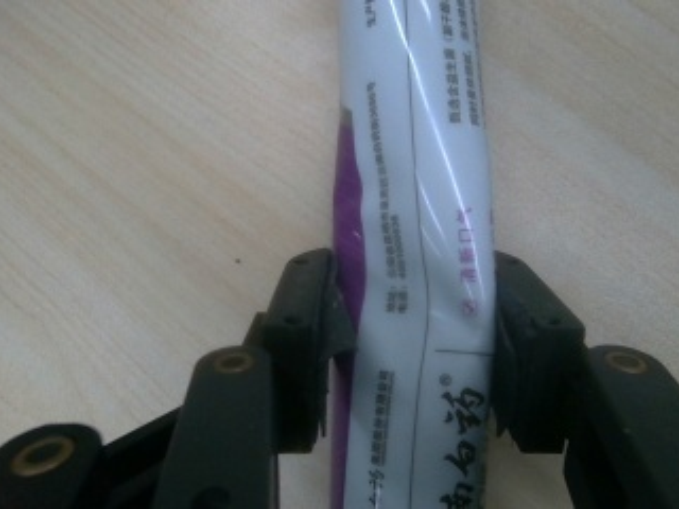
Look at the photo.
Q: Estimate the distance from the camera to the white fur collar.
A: I don't see a white fur collar.
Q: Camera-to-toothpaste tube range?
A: approx. 93 mm
